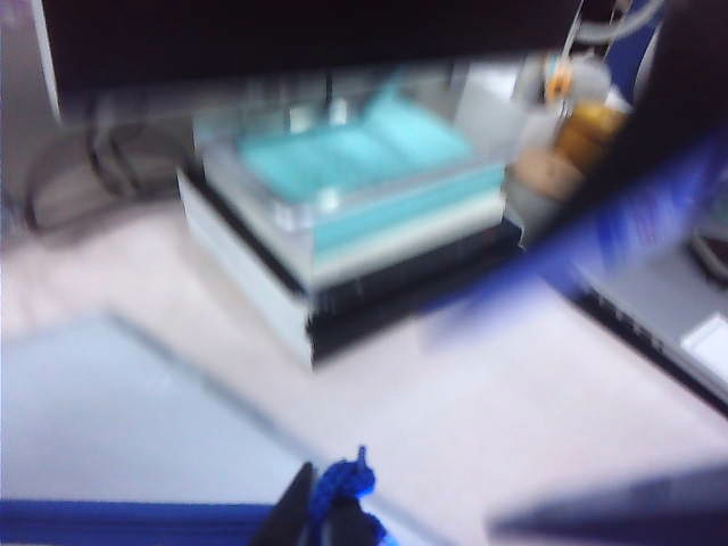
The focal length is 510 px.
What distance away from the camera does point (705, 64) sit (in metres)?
0.09

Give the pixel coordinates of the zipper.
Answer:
[125, 521]

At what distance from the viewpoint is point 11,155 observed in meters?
0.42

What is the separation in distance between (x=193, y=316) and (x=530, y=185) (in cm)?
37.5

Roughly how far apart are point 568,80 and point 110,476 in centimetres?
62.2

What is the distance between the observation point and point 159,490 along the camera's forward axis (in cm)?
31.4

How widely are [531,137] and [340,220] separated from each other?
354mm

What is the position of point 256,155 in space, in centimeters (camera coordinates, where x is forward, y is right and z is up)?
(43.7, -9.9, 10.1)

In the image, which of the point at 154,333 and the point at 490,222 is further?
the point at 490,222

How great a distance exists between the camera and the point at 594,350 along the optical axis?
1.616 ft

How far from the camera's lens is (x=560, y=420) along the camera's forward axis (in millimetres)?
418

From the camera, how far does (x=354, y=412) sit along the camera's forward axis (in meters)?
0.38

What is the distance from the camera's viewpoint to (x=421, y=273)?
464 mm

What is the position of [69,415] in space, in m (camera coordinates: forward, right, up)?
(0.338, -0.198, -0.092)

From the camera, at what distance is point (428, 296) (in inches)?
18.68

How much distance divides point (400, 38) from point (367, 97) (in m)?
0.17

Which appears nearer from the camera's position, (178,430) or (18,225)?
(178,430)

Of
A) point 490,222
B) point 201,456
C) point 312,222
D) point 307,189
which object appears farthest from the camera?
point 490,222
